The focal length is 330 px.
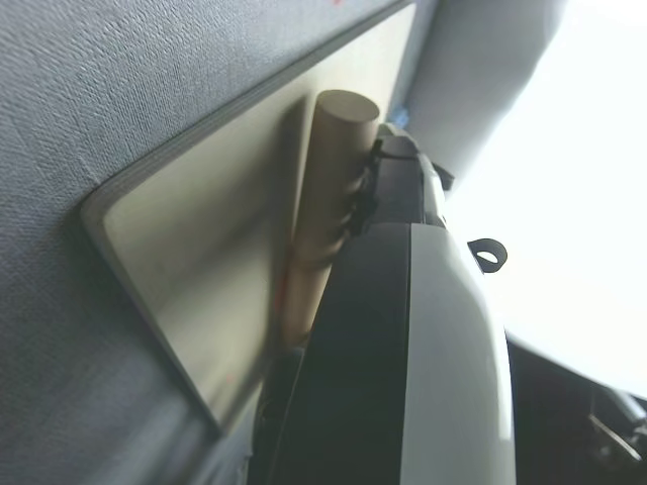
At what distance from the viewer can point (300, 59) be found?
133 millimetres

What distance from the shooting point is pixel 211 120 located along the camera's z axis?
10.5cm

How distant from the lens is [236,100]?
0.11 meters
